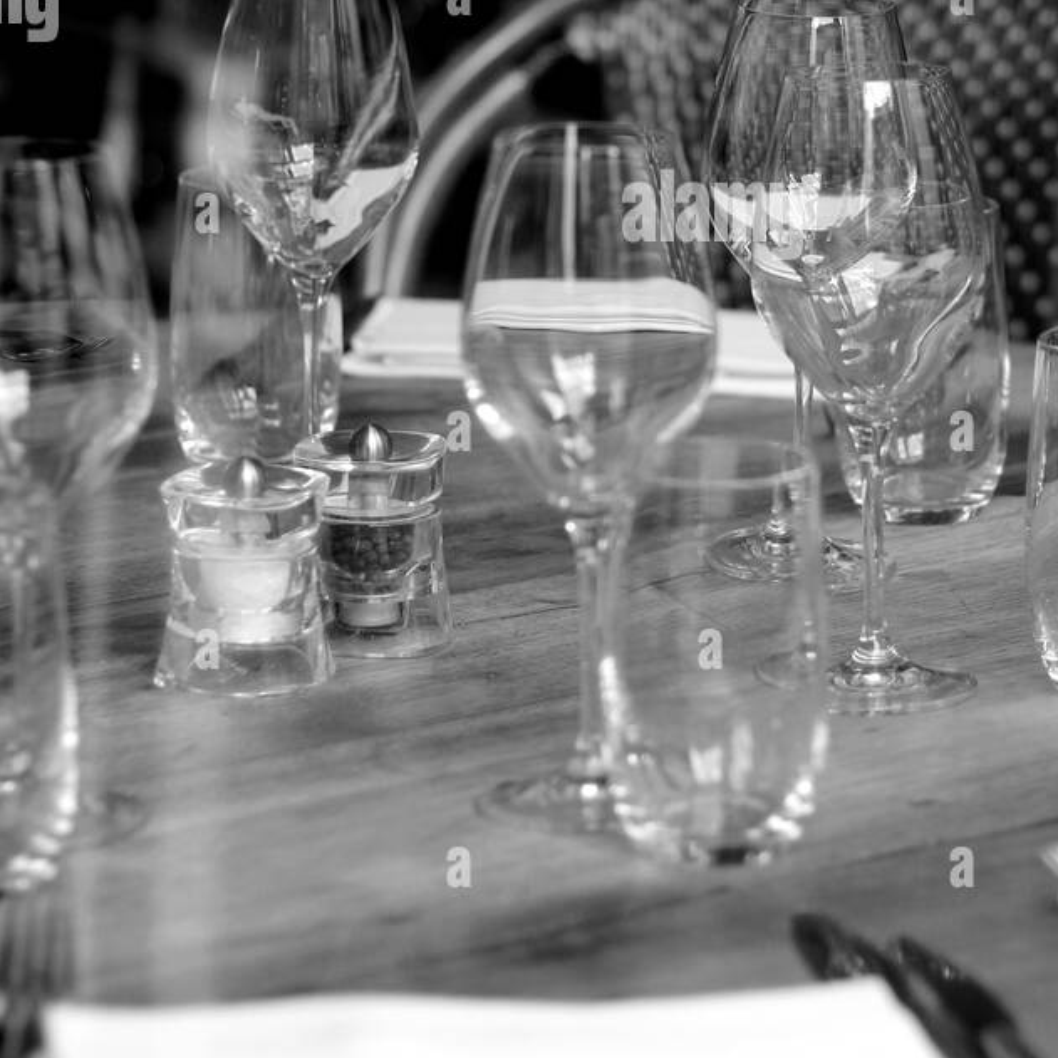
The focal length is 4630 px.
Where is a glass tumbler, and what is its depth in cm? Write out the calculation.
Position in the image: (720, 663)
Endpoints: (705, 862), (728, 438)
Span in the image = √((728 - 705)² + (862 - 438)²) = 425 px
Actual span ≈ 12.1 cm
Distance = focal length · actual span / span in the image = 4630 · 12.1 / 425 = 131.8 cm
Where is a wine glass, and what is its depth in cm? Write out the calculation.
Position in the image: (586, 376)
Endpoints: (579, 830), (586, 124)
Span in the image = √((586 - 579)² + (830 - 124)²) = 706 px
Actual span ≈ 20.3 cm
Distance = focal length · actual span / span in the image = 4630 · 20.3 / 706 = 133.1 cm
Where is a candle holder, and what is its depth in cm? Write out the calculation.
Position in the image: (243, 580)
Endpoints: (242, 698), (245, 456)
Span in the image = √((245 - 242)² + (698 - 456)²) = 242 px
Actual span ≈ 7.7 cm
Distance = focal length · actual span / span in the image = 4630 · 7.7 / 242 = 147.3 cm
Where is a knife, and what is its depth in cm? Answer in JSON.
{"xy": [926, 1011], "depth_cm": 122.4}
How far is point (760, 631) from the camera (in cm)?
132.0
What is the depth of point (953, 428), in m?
1.682
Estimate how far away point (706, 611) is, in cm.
132.7
